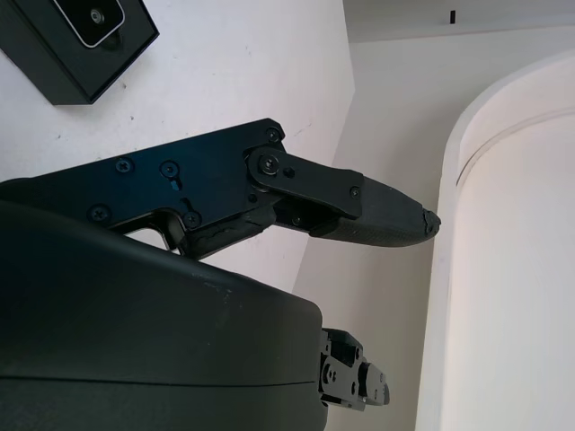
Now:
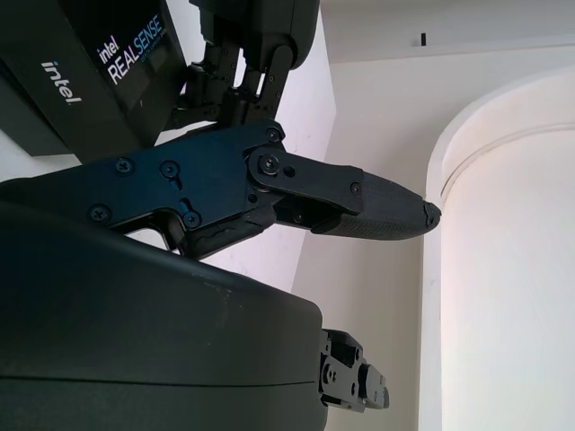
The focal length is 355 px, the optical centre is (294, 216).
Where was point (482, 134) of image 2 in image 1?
[506, 115]
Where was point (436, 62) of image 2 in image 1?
[462, 42]
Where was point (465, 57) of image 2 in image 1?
[494, 37]
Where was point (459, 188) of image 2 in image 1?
[479, 171]
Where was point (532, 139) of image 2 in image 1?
[560, 122]
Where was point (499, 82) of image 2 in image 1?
[529, 62]
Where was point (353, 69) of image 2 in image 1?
[377, 50]
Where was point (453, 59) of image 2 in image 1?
[481, 39]
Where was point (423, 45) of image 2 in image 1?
[452, 23]
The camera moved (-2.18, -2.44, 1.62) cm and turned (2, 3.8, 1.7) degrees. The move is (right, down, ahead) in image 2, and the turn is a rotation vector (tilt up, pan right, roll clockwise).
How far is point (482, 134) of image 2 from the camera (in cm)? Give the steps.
Match in image 1: (506, 115)
Lens distortion: small
Without the rotation = (506, 115) rotated by (-2, -3.8, -1.7) degrees = (471, 126)
Parallax in x = 471 - 482 = -11 px
Pixels from centre = 471 - 294 = 177 px
Depth = (focal length * move right - pixels from centre * move ahead) / parallax = (355 * (-2.18) - 177 * 1.62) / (-11) = (-773.9 - 286.74) / (-11) = -1060.64 / (-11) = 96.4 cm
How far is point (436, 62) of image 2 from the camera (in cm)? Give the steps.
Match in image 1: (462, 42)
Lens distortion: small
Without the rotation = (462, 42) rotated by (-2, -3.8, -1.7) degrees = (427, 57)
Parallax in x = 427 - 436 = -9 px, too small to triangulate
Depth: about 120.2 cm
